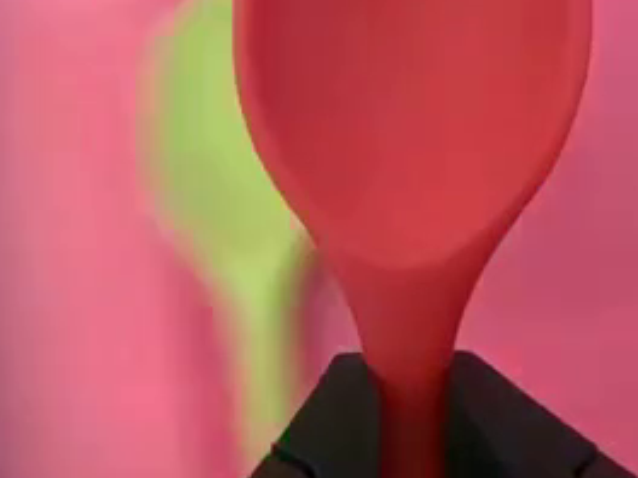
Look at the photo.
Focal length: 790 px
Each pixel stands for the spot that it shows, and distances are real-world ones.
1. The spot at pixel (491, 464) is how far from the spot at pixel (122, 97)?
147 mm.
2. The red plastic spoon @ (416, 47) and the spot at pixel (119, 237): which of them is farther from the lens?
The spot at pixel (119, 237).
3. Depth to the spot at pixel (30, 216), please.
202 mm.
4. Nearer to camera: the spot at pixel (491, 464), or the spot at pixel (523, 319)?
The spot at pixel (491, 464).
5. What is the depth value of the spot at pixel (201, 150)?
176 mm.
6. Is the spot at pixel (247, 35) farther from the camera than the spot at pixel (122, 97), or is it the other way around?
The spot at pixel (122, 97).
